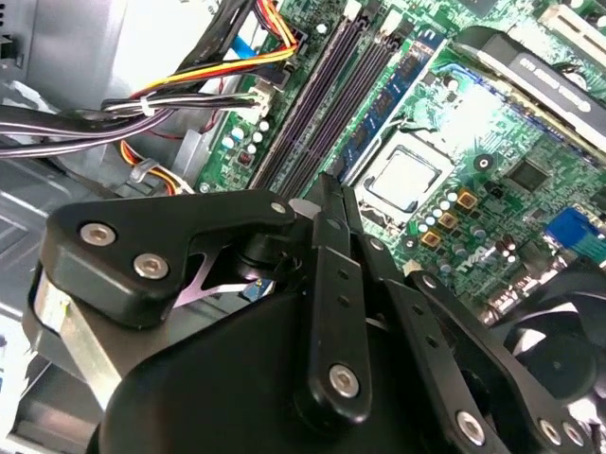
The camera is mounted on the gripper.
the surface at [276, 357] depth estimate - 2.9 inches.
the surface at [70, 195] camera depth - 10.8 inches.
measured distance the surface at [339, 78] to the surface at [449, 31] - 2.5 inches.
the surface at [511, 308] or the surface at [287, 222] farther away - The surface at [511, 308].
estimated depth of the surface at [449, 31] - 8.1 inches.
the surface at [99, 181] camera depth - 9.1 inches.
